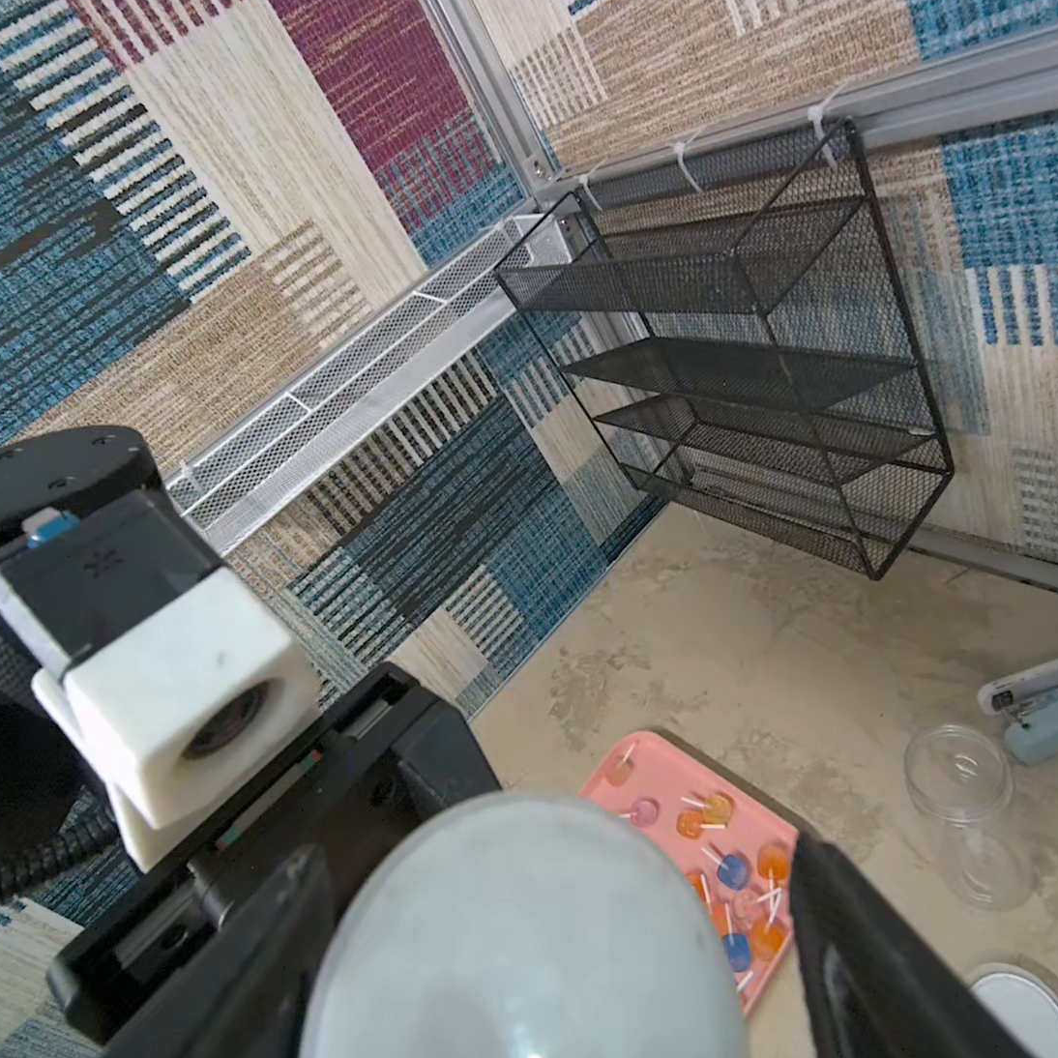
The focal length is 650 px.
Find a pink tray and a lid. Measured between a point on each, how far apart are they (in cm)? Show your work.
Pink tray: at (668, 777), depth ≈ 58.9 cm
Lid: at (958, 777), depth ≈ 37.3 cm
Offset in the image plane ≈ 15.4 cm
Depth offset = 58.9 - 37.3 = 21.6 cm
Straight-line distance = sqrt(offset in the image plane^2 + depth offset^2) = sqrt(15.4^2 + 21.6^2) = 26.5 cm
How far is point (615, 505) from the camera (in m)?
0.918
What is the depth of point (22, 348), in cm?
53.8
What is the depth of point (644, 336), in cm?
76.8
